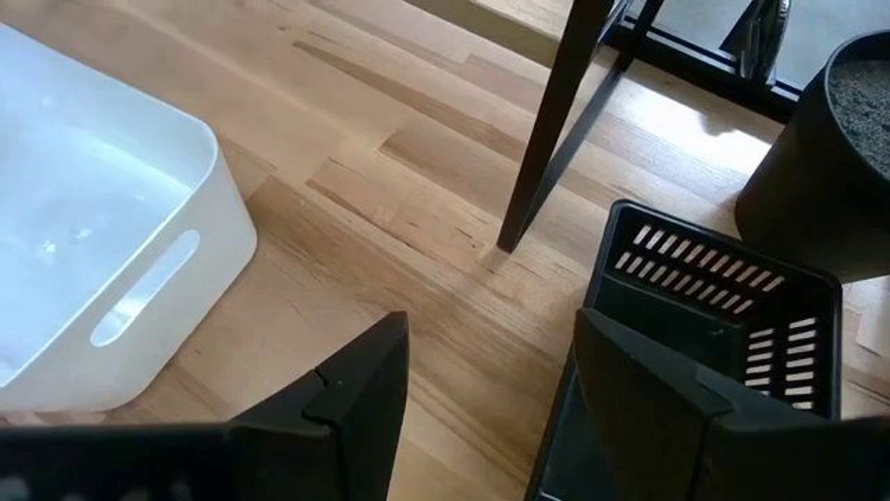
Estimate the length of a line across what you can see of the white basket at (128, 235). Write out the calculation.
Actual size ~ 14.9 cm
Edges: (127, 86), (127, 400)
Apparent size = 400 - 86 = 314 px
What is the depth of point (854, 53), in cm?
22.8
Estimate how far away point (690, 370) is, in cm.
7.4
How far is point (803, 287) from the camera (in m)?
0.220
